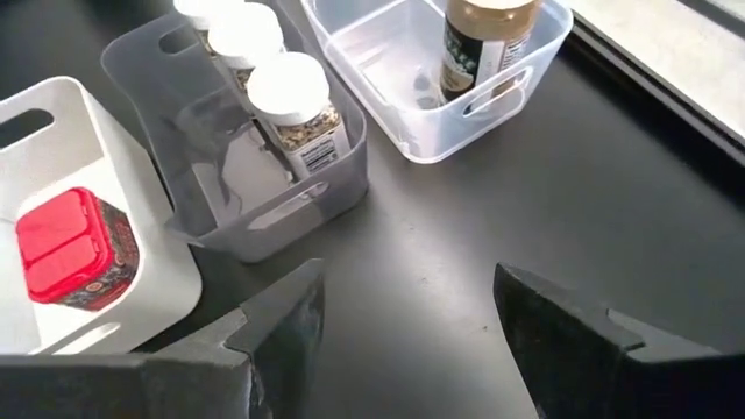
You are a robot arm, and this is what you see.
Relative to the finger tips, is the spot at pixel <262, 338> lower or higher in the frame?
Lower.
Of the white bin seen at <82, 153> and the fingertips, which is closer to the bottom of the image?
The fingertips.
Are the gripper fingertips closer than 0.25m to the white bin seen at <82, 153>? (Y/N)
N.
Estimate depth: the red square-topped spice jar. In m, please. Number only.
0.228
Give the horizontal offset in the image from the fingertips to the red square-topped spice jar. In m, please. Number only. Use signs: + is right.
-0.192
